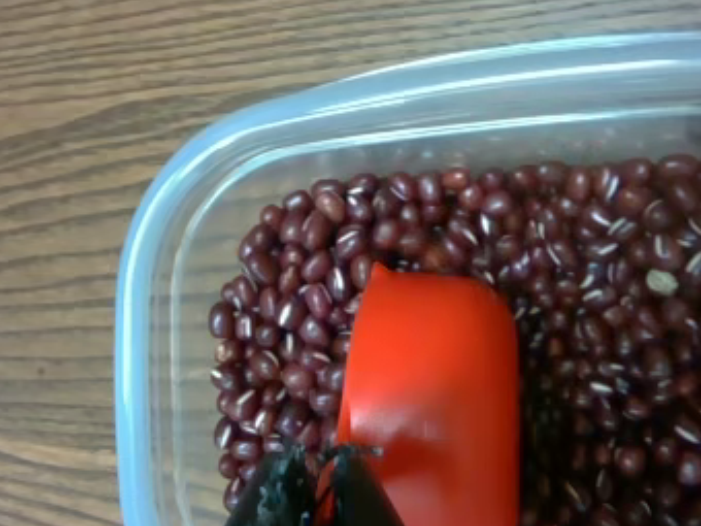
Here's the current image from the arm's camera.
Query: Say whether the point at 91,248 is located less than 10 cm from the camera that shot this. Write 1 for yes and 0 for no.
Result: 0
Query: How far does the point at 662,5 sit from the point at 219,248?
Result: Somewhere around 12.6 cm.
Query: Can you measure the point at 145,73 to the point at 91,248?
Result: Around 6.2 cm.
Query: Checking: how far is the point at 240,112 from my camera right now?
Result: It's 12.5 cm away.
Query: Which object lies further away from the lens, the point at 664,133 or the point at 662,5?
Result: The more distant is the point at 662,5.
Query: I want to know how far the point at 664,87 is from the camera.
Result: The camera is 10.3 cm from the point at 664,87.
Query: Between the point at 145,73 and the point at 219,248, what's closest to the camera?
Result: the point at 219,248
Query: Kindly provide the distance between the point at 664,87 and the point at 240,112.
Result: Best guess: 7.3 cm.
